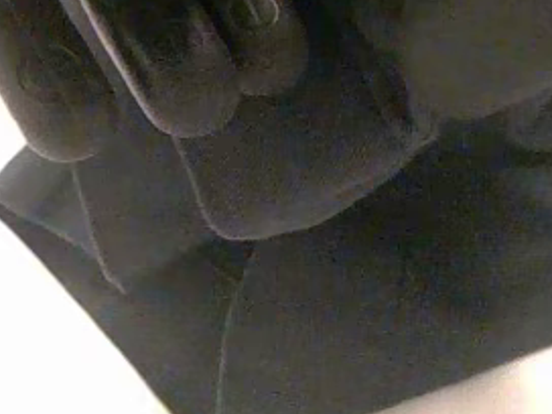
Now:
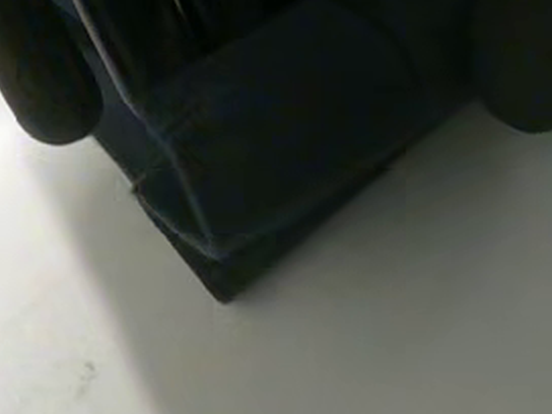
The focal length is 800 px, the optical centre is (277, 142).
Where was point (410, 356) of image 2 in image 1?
out of view
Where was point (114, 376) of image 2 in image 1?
out of view
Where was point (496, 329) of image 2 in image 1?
out of view
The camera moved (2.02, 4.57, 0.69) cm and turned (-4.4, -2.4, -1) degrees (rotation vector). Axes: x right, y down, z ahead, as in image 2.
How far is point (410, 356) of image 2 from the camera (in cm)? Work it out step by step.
Match in image 1: out of view, so can't triangulate
Depth ≈ 11.4 cm
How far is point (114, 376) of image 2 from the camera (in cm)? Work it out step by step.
Match in image 1: out of view, so can't triangulate
Depth ≈ 13.5 cm
